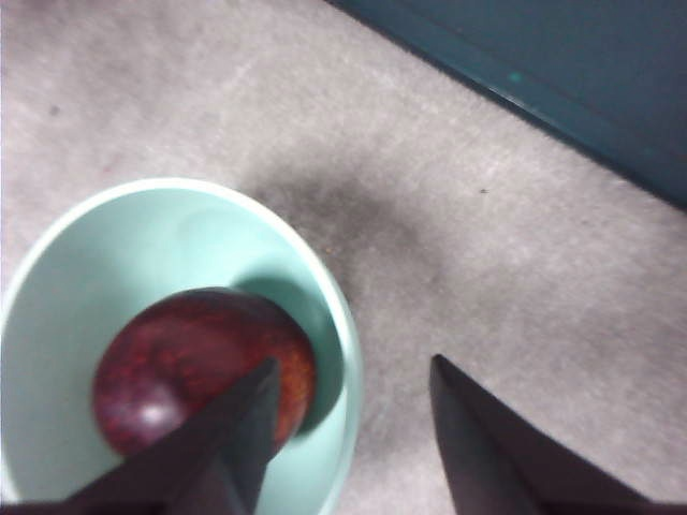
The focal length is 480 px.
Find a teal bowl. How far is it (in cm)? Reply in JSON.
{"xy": [146, 240], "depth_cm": 16.6}
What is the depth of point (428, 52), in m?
0.17
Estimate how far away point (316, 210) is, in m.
0.19
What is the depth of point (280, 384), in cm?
14.6
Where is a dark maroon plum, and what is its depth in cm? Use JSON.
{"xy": [187, 348], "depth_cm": 13.5}
